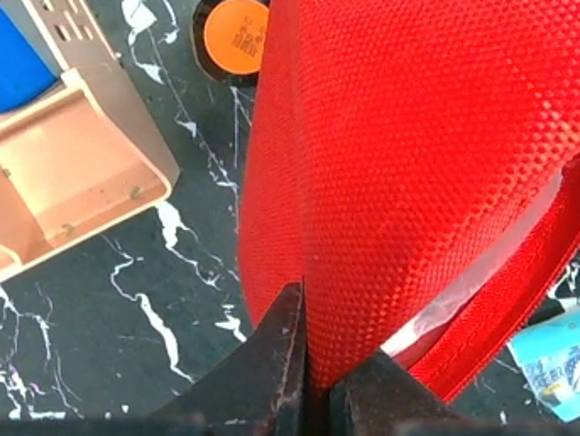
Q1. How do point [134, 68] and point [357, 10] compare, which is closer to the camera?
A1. point [357, 10]

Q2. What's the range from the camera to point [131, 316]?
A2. ~0.384 m

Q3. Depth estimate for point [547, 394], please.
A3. ~0.401 m

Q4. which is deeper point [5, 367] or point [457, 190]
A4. point [5, 367]

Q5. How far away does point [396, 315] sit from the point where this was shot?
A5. ~0.090 m

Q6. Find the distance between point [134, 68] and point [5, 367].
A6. ~0.187 m

